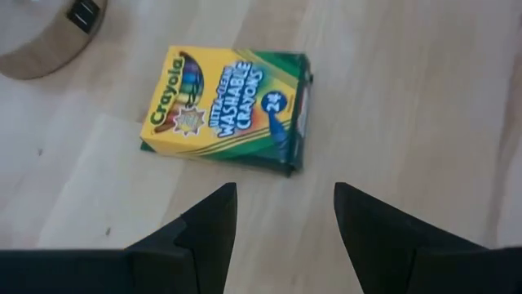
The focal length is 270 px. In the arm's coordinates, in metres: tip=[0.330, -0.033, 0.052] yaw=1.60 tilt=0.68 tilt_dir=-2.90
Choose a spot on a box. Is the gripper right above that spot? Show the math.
Box: at (227, 113)
Spot straight below the gripper: (295, 209)
Error right in the picture ≈ -0.039 m
Error up in the picture ≈ 0.056 m
Picture right, in the arm's axes = (cos(yaw), sin(yaw)) = (cos(1.60), sin(1.60)) = (-0.029, 1.000)
Picture up, in the arm's axes = (-sin(yaw), cos(yaw)) = (-1.000, -0.029)
Move = error right × picture right + error up × picture up = -0.039 × (-0.029, 1.000) + 0.056 × (-1.000, -0.029) = (-0.055, -0.041) m
Goal = tip + move = (0.330, -0.033) + (-0.055, -0.041) = (0.275, -0.074) m
Distance to move = √((-0.055)² + (-0.041)²) = 0.069 m
Lined up (within 0.02 m)? 0.069 ≥ 0.02, so no
